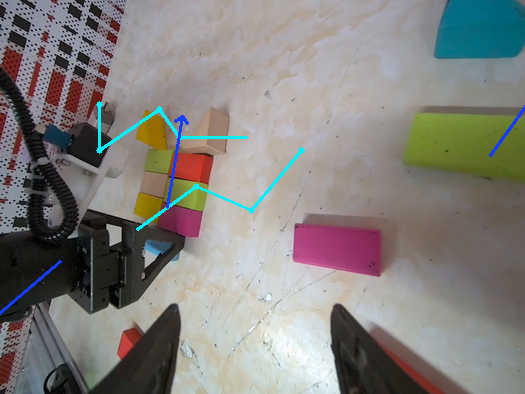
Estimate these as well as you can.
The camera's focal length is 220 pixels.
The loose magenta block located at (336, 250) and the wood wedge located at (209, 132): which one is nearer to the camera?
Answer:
the loose magenta block
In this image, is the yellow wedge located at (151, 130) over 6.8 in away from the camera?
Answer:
yes
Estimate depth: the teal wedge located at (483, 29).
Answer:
5.0 in
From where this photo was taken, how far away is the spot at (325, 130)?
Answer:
7.6 in
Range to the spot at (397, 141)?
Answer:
6.4 in
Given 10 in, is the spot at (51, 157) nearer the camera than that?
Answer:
yes
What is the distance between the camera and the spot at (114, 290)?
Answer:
7.5 in
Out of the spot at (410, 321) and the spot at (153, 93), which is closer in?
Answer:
the spot at (410, 321)
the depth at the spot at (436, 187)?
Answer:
5.9 in
